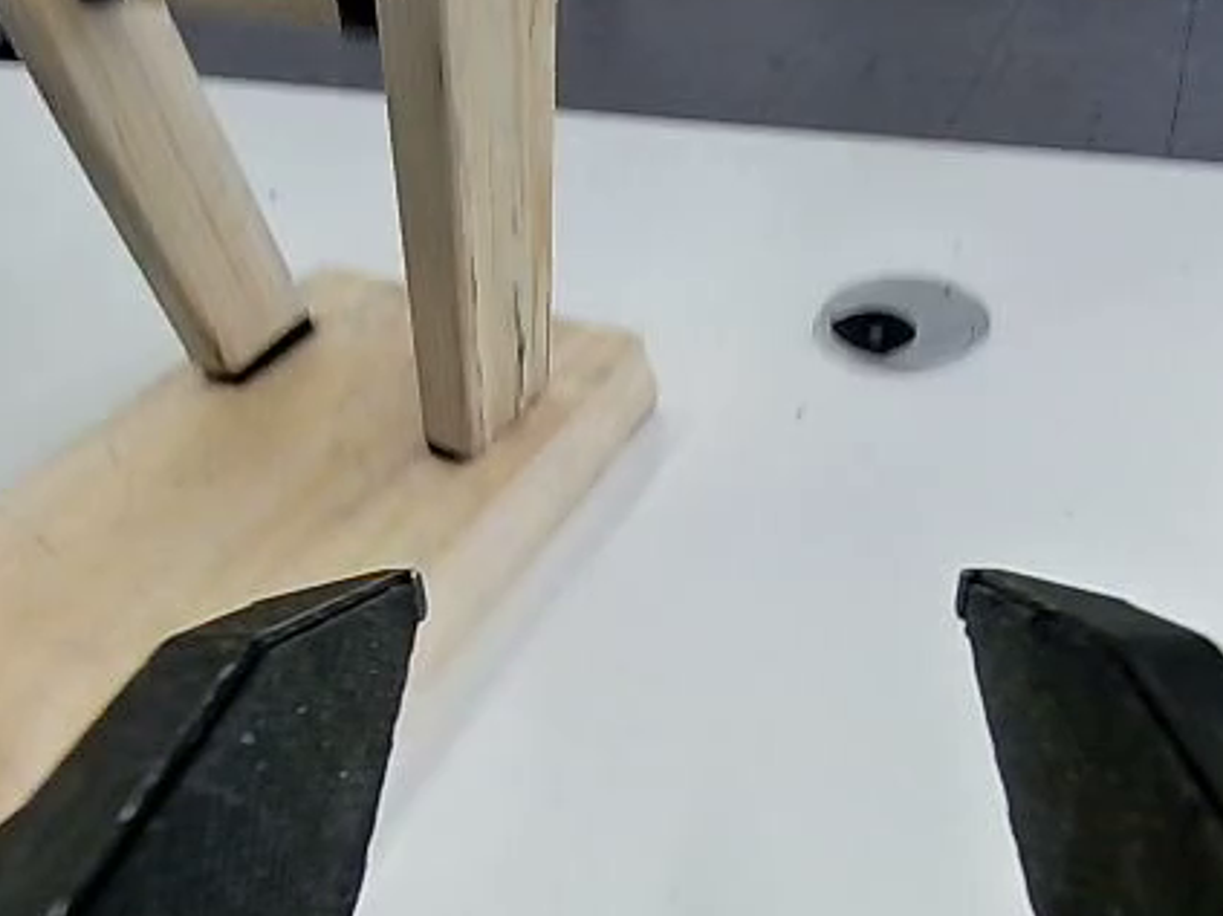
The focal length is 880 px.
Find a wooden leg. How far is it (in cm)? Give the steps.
Position in the image: (108, 62)
Opposite edges: (45, 95), (172, 24)
Size in pixels = √((172 - 45)² + (95 - 24)²) = 145 px
Physical size ≈ 3.6 cm
Distance = focal length · physical size / size in pixels = 880 · 3.6 / 145 = 21.8 cm
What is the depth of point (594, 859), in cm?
18.6
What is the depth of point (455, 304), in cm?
20.7
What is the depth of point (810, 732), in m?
0.201
